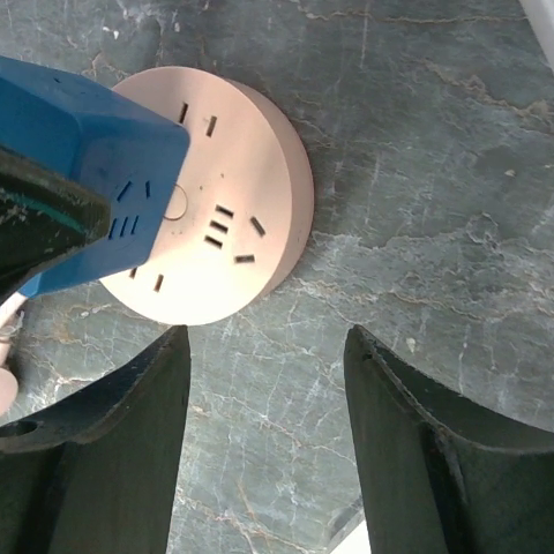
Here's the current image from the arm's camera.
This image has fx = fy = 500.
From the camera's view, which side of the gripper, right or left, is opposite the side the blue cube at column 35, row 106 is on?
right
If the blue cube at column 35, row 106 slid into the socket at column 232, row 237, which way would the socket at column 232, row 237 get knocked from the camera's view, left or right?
right
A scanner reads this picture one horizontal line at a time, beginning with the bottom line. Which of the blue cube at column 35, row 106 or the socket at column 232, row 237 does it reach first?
the socket
